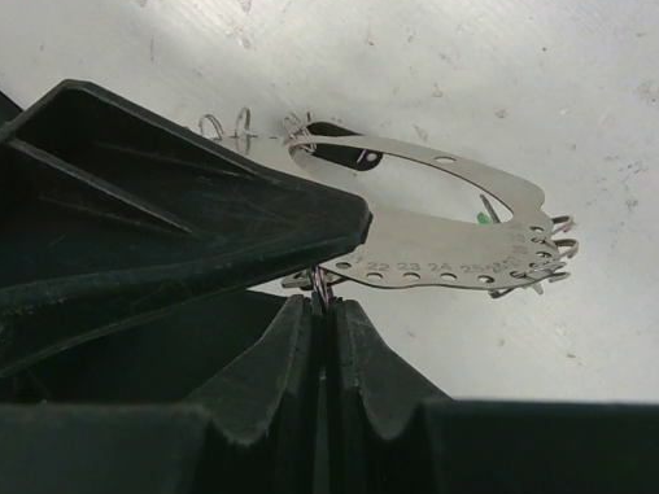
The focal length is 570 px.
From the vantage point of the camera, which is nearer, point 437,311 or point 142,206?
point 142,206

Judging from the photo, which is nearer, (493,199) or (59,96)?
(59,96)

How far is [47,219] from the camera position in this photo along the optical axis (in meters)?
0.127

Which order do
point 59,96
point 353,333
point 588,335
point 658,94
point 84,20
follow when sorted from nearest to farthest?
point 353,333, point 59,96, point 658,94, point 84,20, point 588,335

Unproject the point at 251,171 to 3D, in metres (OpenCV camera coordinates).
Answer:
(-0.019, -0.018, 0.137)

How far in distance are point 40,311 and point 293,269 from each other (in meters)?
0.051

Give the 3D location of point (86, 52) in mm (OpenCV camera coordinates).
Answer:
(-144, -115, 328)

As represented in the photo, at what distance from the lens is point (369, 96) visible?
0.313 meters

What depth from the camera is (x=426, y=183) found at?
32.8 centimetres

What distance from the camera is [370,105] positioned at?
1.034ft

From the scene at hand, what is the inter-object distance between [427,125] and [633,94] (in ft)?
0.356

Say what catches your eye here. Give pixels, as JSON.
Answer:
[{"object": "wire ring", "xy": [321, 289]}, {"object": "wire rings", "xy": [245, 123]}, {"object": "flat plate", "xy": [423, 245]}]

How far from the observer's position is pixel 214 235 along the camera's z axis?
12.5 centimetres

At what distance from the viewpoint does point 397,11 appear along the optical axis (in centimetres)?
29.3

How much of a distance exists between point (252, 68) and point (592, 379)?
0.945 ft

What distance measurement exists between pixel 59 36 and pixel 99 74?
0.101 ft

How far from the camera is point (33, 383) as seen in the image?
15.2 cm

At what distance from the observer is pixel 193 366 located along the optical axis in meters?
0.165
